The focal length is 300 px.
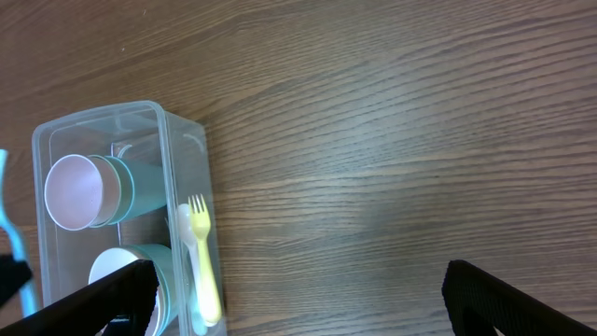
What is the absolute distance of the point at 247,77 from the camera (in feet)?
1.27

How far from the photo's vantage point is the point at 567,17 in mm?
294

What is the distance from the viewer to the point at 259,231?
0.38 m

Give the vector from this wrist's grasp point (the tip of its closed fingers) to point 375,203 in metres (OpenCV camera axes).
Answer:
(0.090, 0.007, 0.246)

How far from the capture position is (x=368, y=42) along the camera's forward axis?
0.35m

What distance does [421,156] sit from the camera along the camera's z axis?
12.92 inches

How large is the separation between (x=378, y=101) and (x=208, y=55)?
0.23 meters

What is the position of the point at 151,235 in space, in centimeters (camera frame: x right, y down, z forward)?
(-20.2, 9.7, 42.2)

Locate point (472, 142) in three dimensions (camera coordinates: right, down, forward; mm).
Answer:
(185, -26, 314)

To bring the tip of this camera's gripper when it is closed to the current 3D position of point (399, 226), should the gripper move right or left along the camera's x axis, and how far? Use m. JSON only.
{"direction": "right", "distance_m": 0.115}

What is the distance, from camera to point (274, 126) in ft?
1.23

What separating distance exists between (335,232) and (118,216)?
9.33 inches

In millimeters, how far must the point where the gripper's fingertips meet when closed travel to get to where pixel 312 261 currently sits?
277

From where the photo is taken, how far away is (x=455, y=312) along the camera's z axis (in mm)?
88

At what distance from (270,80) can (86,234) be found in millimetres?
317

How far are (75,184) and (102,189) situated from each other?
3.4 centimetres

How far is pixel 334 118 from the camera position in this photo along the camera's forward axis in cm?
35.5

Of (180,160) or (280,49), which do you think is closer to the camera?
(180,160)

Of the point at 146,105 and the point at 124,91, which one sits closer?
the point at 146,105

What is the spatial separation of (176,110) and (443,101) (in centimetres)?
33.5

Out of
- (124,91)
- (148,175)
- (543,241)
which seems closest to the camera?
(543,241)

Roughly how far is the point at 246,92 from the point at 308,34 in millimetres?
104

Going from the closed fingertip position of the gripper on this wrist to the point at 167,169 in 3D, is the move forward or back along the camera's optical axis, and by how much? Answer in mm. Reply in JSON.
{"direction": "forward", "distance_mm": 209}

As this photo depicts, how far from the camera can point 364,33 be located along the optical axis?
347 millimetres

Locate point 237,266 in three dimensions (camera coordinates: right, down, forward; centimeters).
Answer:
(-7.5, 12.7, 38.6)

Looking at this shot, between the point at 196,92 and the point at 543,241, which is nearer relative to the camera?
the point at 543,241

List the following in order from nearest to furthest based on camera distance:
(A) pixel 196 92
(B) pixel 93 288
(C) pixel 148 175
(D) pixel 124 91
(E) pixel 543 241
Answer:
(B) pixel 93 288, (E) pixel 543 241, (C) pixel 148 175, (A) pixel 196 92, (D) pixel 124 91
